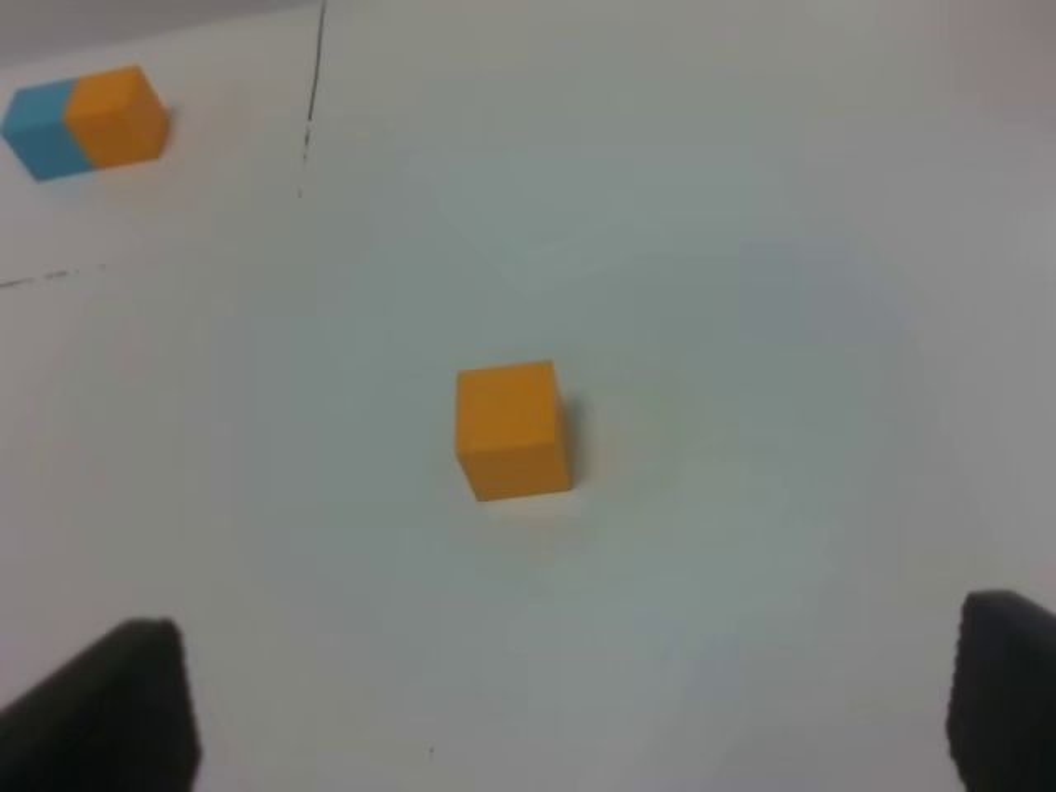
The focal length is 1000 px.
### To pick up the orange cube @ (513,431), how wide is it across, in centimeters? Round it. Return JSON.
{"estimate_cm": 4}

